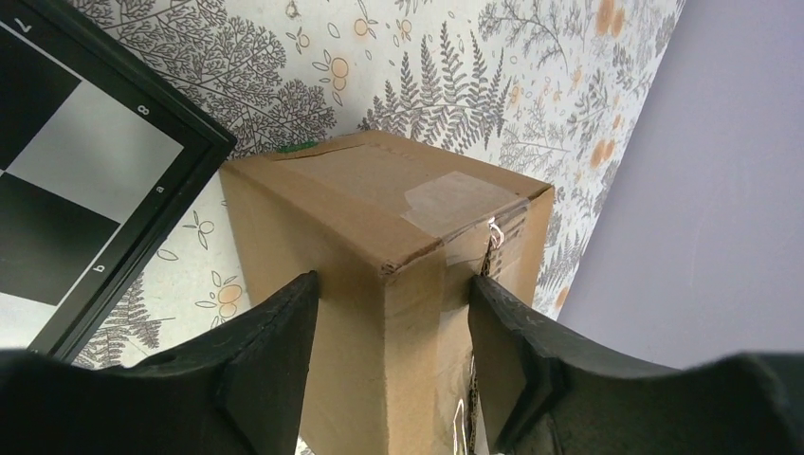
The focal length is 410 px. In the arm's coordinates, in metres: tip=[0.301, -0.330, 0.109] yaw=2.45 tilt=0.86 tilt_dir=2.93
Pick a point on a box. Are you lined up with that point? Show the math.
Box: pixel (367, 208)
Spot straight below the gripper: (397, 283)
Offset right in the picture ≈ -0.002 m
Offset up in the picture ≈ 0.027 m
Picture right, in the arm's axes = (cos(yaw), sin(yaw)) = (cos(2.45), sin(2.45)) = (-0.770, 0.638)
Picture up, in the arm's axes = (-sin(yaw), cos(yaw)) = (-0.638, -0.770)
Move = offset right × picture right + offset up × picture up = -0.002 × (-0.770, 0.638) + 0.027 × (-0.638, -0.770) = (-0.016, -0.022) m
New position = tip + move = (0.301, -0.330) + (-0.016, -0.022) = (0.285, -0.352) m
Length of the move = √((-0.016)² + (-0.022)²) = 0.027 m
Lined up (within 0.02 m)? 0.027 ≥ 0.02, so no
